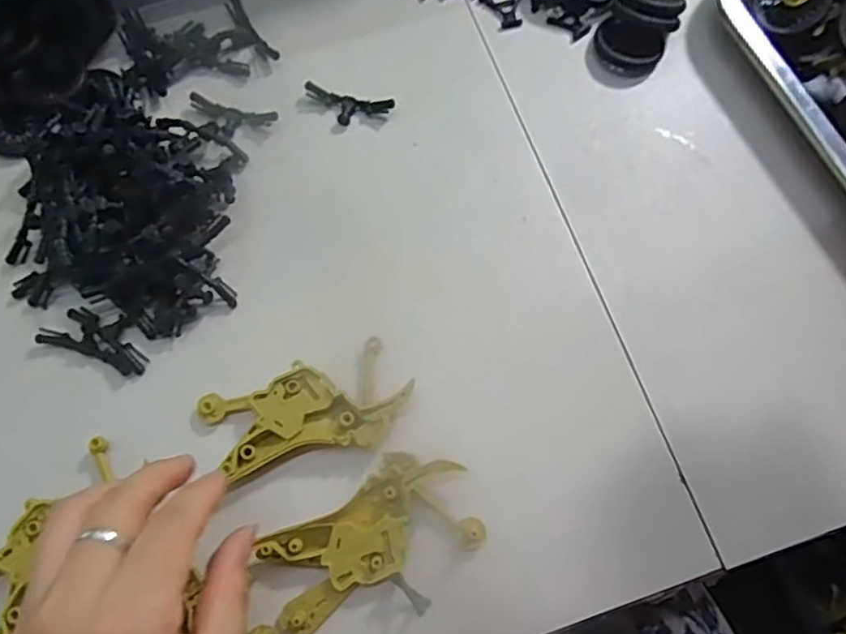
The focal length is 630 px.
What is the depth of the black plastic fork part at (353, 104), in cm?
34.4
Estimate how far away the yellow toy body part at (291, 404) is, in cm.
30.0
